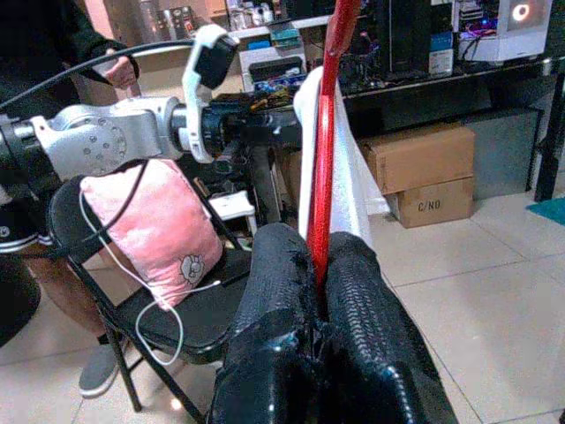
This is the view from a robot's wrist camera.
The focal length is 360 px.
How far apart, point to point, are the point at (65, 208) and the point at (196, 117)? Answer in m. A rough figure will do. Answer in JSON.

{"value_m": 0.64}

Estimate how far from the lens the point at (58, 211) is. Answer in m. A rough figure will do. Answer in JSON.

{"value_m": 0.80}

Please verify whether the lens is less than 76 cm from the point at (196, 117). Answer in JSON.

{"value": true}

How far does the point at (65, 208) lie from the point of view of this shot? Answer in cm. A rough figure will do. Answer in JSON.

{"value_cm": 81}

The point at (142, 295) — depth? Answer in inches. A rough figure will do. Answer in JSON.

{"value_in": 37}

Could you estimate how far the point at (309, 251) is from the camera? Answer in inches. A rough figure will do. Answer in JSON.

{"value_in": 3}

